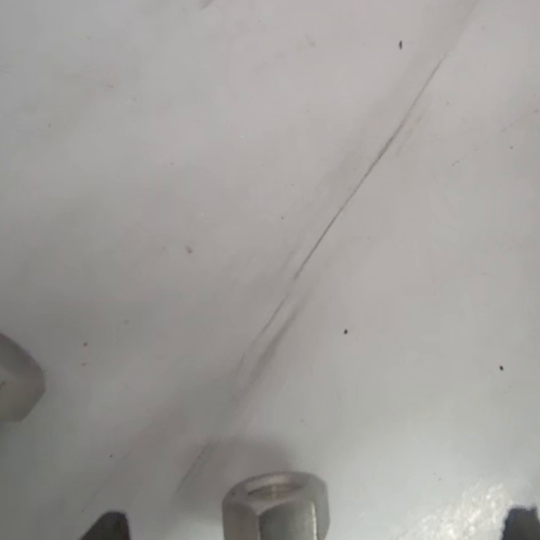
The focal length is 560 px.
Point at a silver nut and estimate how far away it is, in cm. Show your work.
Location: (274, 508)
Edge pixels: (223, 521), (327, 511)
Size in the image = sqrt((327 - 223)^2 + (521 - 511)^2) = 104 px
True size ≈ 2.5 cm
Depth = focal length * true size / size in the image = 560 * 2.5 / 104 = 13.5 cm
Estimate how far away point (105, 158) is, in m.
0.149
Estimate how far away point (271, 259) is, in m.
0.158
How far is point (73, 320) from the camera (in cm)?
14.1
